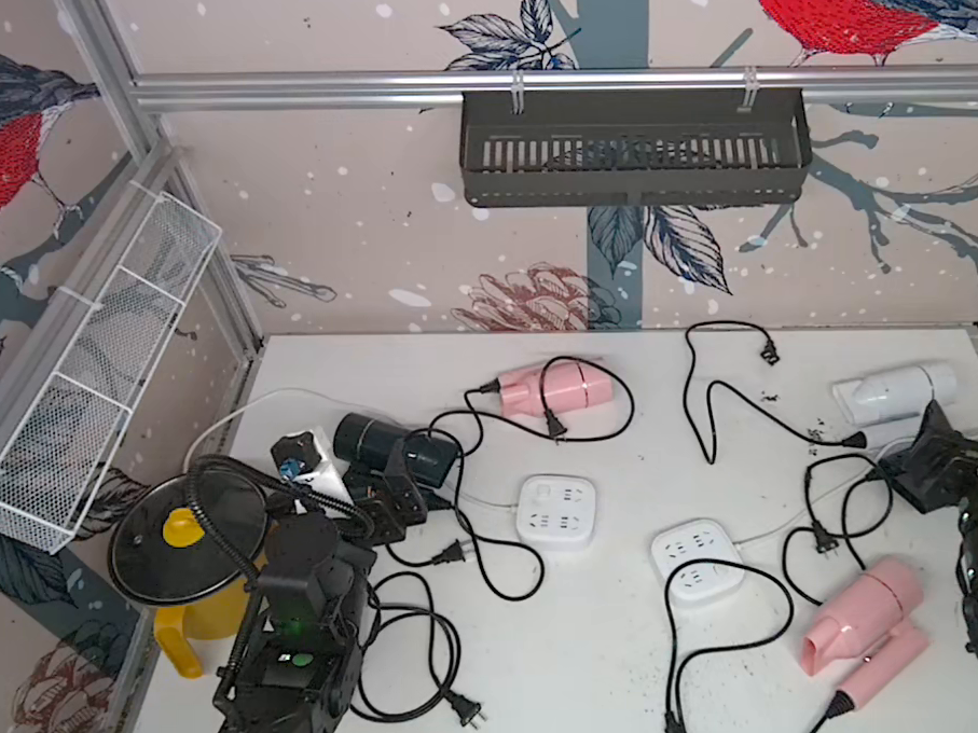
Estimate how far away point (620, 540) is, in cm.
99.1
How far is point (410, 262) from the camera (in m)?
1.18
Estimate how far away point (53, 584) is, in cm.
83.7
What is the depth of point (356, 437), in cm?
103.3
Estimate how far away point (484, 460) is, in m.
1.08
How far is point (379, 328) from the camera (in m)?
1.27
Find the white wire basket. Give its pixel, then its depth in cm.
(40, 487), 73.2 cm
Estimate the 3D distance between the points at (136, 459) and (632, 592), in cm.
64.6
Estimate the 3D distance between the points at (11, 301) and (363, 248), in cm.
46.1
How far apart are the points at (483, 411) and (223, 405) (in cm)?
42.5
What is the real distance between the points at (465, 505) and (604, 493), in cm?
18.4
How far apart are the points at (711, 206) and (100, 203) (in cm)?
77.3
